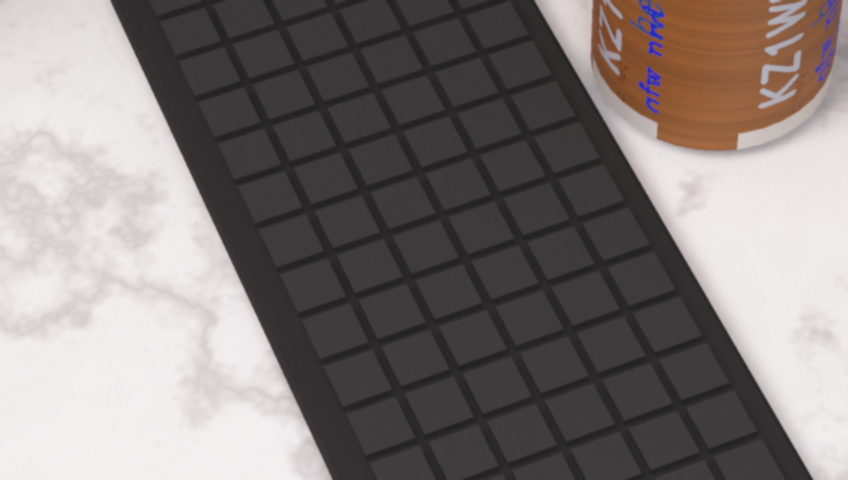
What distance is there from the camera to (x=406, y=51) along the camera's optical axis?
0.97 m

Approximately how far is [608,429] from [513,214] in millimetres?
85

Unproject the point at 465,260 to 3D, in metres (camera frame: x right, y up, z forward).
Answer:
(0.013, -0.006, 0.924)

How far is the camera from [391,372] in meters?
0.90

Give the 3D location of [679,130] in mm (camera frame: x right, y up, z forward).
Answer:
(83, 36, 953)

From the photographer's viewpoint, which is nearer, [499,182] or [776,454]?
[776,454]

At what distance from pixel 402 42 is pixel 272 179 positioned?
0.231 feet

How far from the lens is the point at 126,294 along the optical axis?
0.94 m

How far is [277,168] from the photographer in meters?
0.95

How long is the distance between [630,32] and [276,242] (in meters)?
0.13

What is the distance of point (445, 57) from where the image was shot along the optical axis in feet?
3.18

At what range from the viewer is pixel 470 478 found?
0.87 m

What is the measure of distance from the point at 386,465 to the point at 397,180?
0.11 meters

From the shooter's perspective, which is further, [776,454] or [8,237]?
[8,237]

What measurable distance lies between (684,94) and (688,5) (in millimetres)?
43

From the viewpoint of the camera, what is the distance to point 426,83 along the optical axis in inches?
37.95

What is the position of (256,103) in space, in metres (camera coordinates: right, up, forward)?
(-0.055, 0.045, 0.964)

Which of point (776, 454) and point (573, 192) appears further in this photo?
point (573, 192)

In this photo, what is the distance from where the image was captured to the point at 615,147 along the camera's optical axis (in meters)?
0.95

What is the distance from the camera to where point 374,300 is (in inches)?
35.89
